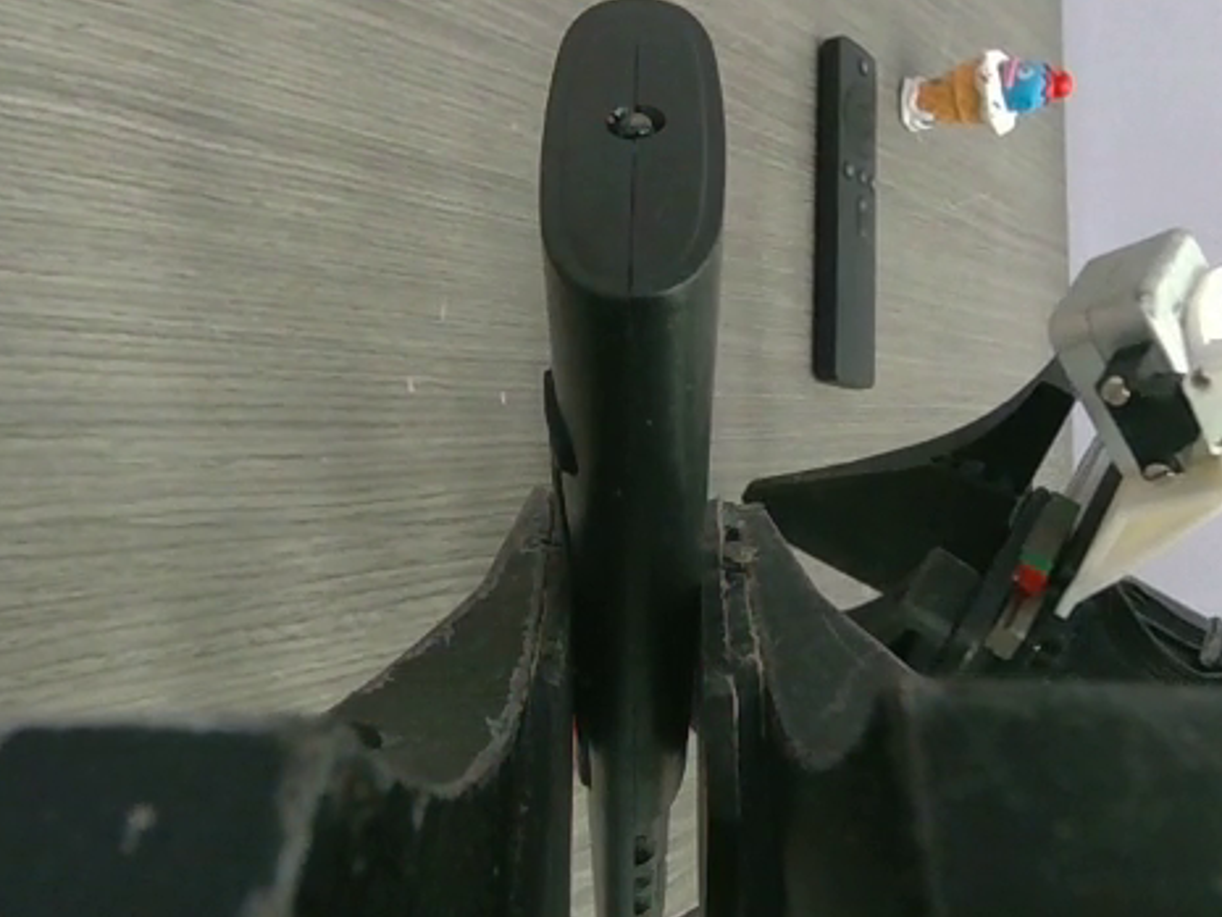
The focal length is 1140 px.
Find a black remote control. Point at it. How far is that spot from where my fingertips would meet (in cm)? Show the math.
Where the fingertips would meet: at (653, 523), depth ≈ 14.9 cm
Black remote control: at (844, 64), depth ≈ 48.9 cm
Forward = object depth - fingertip depth = 48.9 - 14.9 = 34.0 cm
Right of the fingertips ≈ 7.5 cm
Down from the fingertips ≈ -15.6 cm
Total distance = sqrt(forward^2 + right^2 + down^2) = sqrt(34.0^2 + 7.5^2 + (-15.6)^2) = 38.2 cm
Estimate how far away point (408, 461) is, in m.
0.29
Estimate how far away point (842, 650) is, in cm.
9.3
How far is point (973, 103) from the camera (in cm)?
54.5
